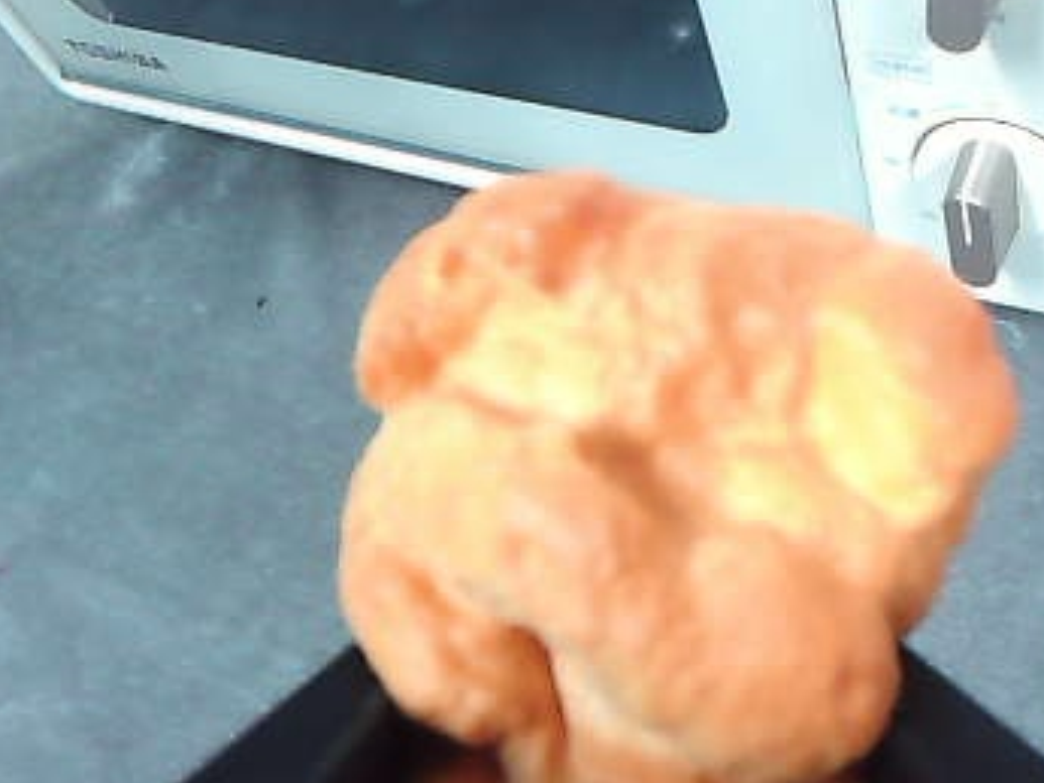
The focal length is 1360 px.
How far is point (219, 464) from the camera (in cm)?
41.5
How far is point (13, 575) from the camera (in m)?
0.411
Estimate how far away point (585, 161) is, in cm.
38.0
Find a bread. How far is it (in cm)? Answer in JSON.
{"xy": [685, 448], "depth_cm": 9.8}
